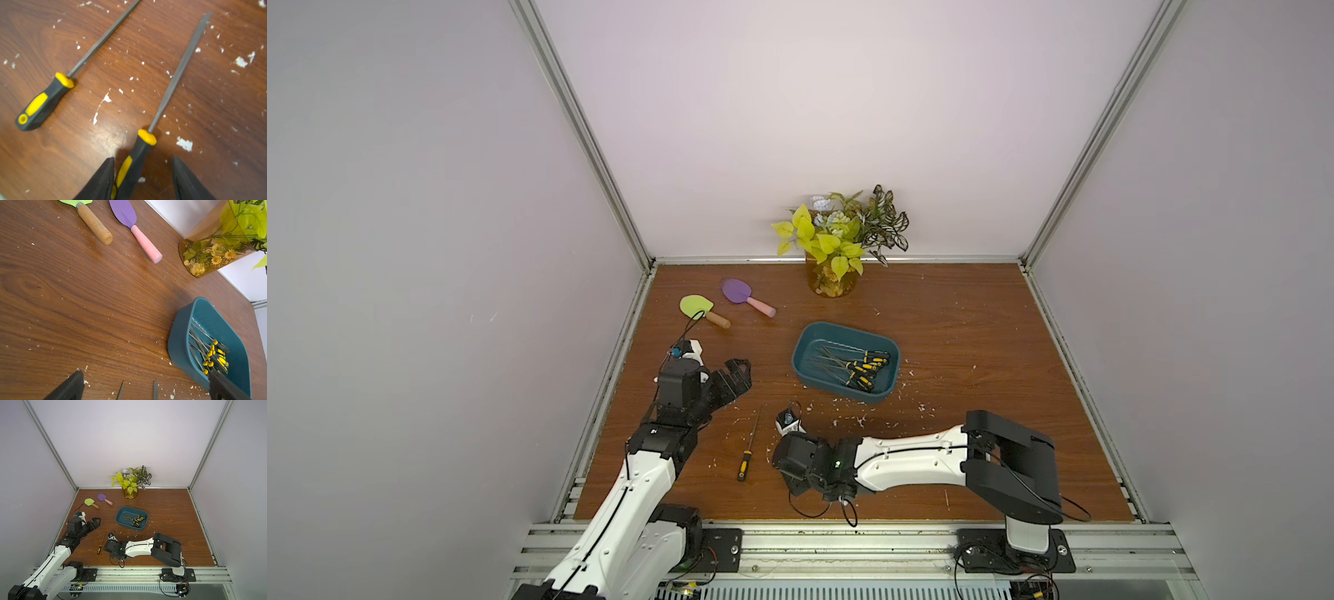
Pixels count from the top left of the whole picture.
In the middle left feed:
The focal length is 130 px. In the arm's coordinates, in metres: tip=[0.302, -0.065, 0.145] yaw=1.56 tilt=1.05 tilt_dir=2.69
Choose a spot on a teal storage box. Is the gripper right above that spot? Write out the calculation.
Teal storage box: at (179, 345)
Spot straight below the gripper: (92, 369)
Gap right in the image ≈ 0.139 m
Gap up in the image ≈ 0.036 m
Image right, in the arm's axes = (cos(yaw), sin(yaw)) = (cos(1.56), sin(1.56)) = (0.011, 1.000)
Image up, in the arm's axes = (-sin(yaw), cos(yaw)) = (-1.000, 0.011)
Move = gap right × image right + gap up × image up = 0.139 × (0.011, 1.000) + 0.036 × (-1.000, 0.011) = (-0.034, 0.139) m
New position = tip + move = (0.302, -0.065) + (-0.034, 0.139) = (0.268, 0.074) m
Length of the move = √((-0.034)² + 0.139²) = 0.143 m
Lined up (within 0.02 m)? 0.143 ≥ 0.02, so no
